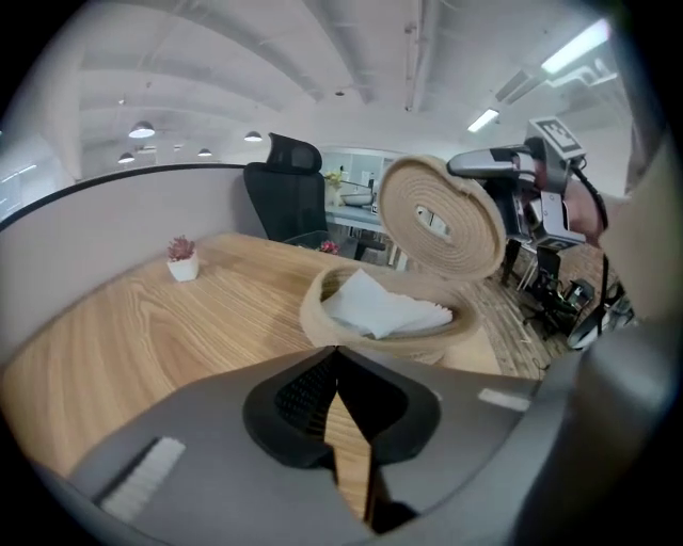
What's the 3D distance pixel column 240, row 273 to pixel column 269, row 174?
About 52.0 centimetres
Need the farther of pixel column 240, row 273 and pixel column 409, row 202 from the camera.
Pixel column 240, row 273
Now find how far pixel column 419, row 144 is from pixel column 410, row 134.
About 38.1 centimetres
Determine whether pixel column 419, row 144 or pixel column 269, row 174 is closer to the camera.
Pixel column 269, row 174
